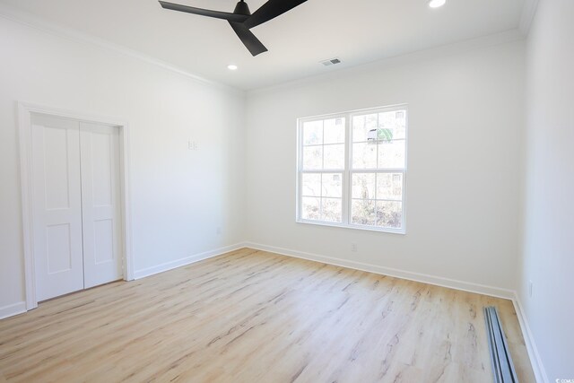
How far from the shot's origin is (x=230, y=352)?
2.18m

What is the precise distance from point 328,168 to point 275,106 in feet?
4.86

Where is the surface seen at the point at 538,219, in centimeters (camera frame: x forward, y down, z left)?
(212, 21, -190)

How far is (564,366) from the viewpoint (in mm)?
1416

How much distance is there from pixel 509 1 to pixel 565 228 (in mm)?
2216

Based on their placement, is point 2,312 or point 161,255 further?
point 161,255

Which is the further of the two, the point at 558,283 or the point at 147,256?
the point at 147,256

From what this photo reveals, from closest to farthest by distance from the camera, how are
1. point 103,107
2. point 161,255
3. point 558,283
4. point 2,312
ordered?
point 558,283 < point 2,312 < point 103,107 < point 161,255

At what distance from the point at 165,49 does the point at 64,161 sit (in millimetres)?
1785

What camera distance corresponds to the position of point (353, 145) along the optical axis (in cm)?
421

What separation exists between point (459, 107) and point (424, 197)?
1146 millimetres

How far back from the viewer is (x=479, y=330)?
2475 millimetres

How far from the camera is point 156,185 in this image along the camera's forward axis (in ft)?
13.0

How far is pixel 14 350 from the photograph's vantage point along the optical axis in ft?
7.19

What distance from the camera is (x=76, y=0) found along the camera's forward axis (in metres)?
2.52

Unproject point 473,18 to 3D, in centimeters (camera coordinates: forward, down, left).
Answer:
(279, -173, -186)

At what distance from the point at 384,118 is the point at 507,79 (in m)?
1.37

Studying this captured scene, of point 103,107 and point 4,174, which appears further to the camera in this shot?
point 103,107

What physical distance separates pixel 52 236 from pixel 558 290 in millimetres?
4366

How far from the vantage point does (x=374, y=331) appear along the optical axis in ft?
8.13

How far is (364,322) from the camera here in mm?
2633

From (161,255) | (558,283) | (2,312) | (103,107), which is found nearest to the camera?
(558,283)

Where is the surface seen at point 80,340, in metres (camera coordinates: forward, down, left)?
(2.33, 1.24, 1.72)
